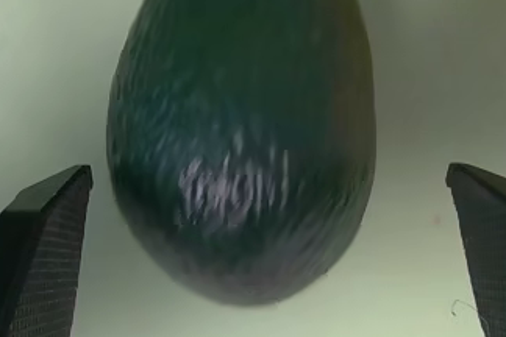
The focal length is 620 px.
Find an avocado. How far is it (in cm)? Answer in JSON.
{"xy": [244, 134], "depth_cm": 11.1}
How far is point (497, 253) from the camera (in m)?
0.104
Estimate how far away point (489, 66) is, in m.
0.172
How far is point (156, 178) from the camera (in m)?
0.117
